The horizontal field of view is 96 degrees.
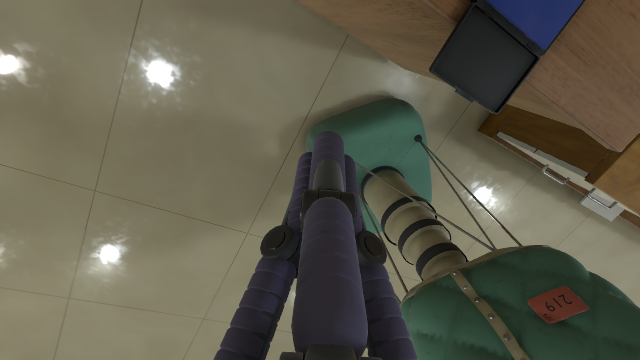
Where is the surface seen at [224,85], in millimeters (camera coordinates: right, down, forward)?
(-337, -333, 1026)

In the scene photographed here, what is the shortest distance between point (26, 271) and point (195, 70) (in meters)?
1.139

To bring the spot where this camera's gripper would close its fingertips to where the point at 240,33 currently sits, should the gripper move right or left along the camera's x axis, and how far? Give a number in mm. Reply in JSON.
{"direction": "left", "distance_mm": 265}

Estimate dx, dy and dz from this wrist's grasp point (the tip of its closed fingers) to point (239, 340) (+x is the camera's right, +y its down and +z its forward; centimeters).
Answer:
(-2.6, 5.0, -4.9)

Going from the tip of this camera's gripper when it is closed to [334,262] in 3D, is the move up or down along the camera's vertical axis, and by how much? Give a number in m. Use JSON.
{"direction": "down", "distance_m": 0.021}

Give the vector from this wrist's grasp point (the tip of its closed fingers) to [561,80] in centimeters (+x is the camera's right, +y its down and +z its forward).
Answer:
(28.8, -11.5, 22.0)

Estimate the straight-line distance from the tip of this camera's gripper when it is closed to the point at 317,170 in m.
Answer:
0.024

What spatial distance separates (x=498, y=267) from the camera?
0.518 m

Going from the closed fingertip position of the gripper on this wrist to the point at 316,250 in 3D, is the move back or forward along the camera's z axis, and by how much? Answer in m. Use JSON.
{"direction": "back", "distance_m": 0.068}

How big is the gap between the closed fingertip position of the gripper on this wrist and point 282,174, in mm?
1117

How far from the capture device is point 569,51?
334mm

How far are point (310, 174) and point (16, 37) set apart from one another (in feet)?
4.045

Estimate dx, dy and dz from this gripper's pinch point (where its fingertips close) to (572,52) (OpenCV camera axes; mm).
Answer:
(288, -142, 205)

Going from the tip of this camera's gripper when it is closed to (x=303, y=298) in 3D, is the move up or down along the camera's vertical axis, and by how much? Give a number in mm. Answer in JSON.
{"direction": "down", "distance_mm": 26}

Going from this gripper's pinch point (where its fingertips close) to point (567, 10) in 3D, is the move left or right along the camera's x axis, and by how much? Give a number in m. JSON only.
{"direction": "right", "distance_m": 0.249}

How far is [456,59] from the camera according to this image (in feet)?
1.009

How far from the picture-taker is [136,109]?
100.9cm

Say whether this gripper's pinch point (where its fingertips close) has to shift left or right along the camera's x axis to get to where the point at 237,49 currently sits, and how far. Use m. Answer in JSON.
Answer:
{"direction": "left", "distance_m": 0.281}

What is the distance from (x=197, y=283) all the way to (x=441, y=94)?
4.666 feet

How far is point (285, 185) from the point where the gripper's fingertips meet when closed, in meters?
1.144
